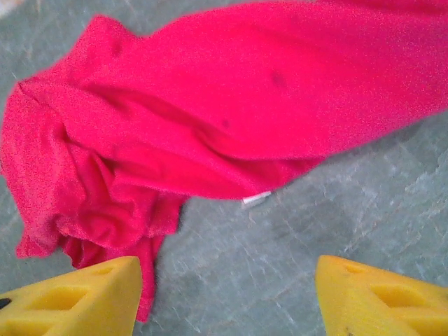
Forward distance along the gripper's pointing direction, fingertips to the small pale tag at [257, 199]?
14.2 cm.

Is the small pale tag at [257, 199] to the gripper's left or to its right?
Right.

